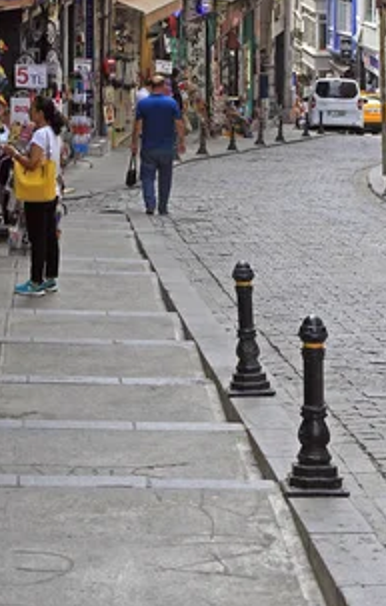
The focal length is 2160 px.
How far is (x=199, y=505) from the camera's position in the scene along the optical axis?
9378 millimetres

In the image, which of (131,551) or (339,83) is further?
(339,83)

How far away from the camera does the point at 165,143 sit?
2485 centimetres

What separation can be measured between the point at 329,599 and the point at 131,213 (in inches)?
740

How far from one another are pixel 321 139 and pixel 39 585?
47.1 m

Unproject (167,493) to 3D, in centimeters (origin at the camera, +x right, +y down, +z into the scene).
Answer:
(-11, 83, 955)

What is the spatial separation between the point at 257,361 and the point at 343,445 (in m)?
1.13

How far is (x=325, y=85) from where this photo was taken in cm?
6510

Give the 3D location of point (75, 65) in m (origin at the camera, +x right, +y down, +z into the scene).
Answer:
(-2.12, -4.28, 38.81)

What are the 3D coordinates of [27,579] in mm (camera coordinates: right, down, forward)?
(-625, 1037, 8194)

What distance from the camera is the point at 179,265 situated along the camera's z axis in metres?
20.5

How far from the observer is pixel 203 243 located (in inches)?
932

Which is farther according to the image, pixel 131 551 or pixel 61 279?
pixel 61 279

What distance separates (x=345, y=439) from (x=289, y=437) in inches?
26.2

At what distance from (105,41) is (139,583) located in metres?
37.3

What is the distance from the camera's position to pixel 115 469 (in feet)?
33.5

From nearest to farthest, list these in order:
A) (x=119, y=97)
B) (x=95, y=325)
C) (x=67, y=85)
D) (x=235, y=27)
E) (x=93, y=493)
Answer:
1. (x=93, y=493)
2. (x=95, y=325)
3. (x=67, y=85)
4. (x=119, y=97)
5. (x=235, y=27)

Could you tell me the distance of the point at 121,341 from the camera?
14337 millimetres

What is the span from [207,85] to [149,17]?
11002mm

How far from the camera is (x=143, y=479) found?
32.1ft

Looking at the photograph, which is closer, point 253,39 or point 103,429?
point 103,429

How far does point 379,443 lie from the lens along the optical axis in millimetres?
11212

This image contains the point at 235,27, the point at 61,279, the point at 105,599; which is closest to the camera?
the point at 105,599
